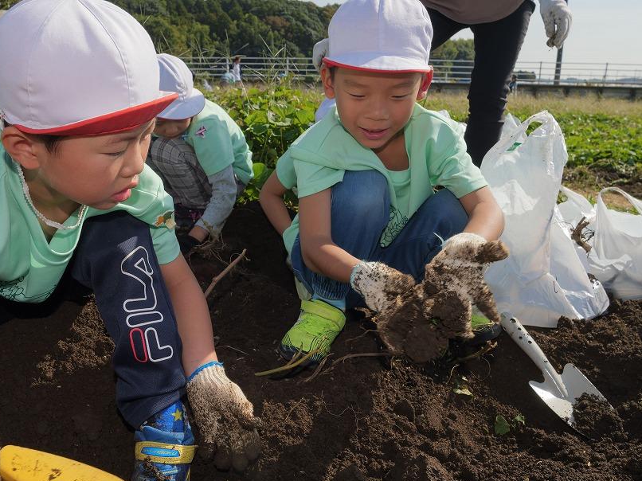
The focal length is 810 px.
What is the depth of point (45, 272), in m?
1.126
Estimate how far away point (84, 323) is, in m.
1.315
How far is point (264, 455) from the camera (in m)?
1.067
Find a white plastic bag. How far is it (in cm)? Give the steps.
Location: (536, 230)
Opposite edges: (518, 125), (552, 326)
Span in pixels = sqrt((552 - 518)^2 + (326 - 125)^2) = 204 px
Real span: about 35.6 cm
Distance from the camera = focal length * real span / span in pixels = 810 * 35.6 / 204 = 141.4 cm
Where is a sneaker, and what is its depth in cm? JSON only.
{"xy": [164, 458], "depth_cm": 102.4}
